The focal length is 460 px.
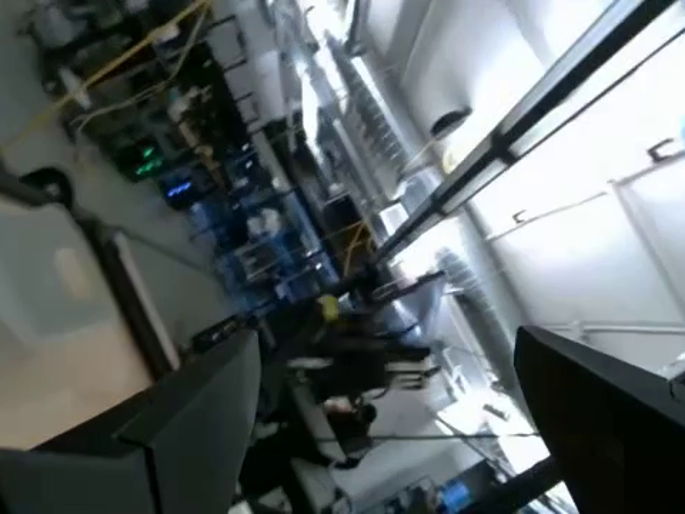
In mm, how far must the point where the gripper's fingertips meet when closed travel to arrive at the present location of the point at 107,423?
63

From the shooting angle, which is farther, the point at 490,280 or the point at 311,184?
the point at 311,184

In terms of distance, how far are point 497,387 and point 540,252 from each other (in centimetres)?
168.7

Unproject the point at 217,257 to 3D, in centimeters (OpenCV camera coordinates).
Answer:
(-139.9, 0.9, 518.3)

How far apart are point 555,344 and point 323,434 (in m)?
1.363

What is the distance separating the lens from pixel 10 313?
0.323 m

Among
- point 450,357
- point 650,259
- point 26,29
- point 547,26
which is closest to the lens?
point 547,26

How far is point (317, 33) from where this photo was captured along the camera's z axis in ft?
16.653

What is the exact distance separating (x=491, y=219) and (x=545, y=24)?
7.105ft

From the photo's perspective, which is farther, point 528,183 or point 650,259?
point 528,183

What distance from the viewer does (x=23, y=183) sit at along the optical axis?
60.3cm

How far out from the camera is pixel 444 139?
4.336m

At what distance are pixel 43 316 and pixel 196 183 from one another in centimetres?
458.7

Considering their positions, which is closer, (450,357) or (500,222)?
(500,222)

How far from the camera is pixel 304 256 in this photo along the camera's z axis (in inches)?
202.77

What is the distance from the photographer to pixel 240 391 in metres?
0.089

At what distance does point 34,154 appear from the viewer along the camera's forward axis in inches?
114.29

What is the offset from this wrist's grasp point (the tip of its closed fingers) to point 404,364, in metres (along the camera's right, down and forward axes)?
(0.070, 0.119, 0.487)

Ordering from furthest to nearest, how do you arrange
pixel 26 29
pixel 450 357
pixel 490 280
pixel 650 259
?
1. pixel 450 357
2. pixel 490 280
3. pixel 26 29
4. pixel 650 259

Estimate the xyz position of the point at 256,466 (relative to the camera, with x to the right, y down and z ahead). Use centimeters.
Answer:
(-23.2, 56.2, 123.3)

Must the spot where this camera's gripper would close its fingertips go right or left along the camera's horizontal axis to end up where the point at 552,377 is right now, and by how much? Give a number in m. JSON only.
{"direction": "right", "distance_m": 0.031}

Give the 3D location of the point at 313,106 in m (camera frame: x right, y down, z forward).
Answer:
(-0.336, -1.727, 5.320)

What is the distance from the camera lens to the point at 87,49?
3.688 meters

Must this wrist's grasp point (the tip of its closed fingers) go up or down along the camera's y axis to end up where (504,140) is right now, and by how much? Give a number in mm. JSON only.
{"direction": "up", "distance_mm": 626}

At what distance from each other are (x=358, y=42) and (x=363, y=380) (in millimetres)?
4778

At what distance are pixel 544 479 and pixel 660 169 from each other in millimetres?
2490

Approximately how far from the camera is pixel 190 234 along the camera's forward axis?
527.8 cm
